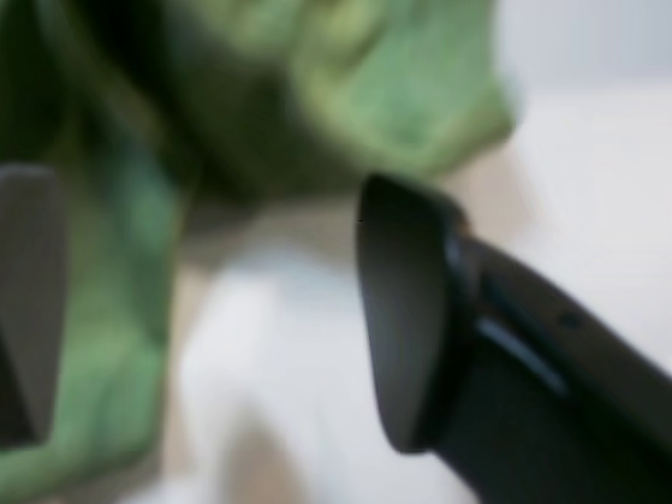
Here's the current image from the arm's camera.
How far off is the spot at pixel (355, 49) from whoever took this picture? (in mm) 201
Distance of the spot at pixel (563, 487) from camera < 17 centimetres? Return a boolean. True
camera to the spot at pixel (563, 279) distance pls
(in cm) 21.8
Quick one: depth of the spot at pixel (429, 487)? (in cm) 19.7
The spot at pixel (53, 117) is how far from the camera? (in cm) 16.9
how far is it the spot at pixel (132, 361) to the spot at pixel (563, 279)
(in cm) 13.3
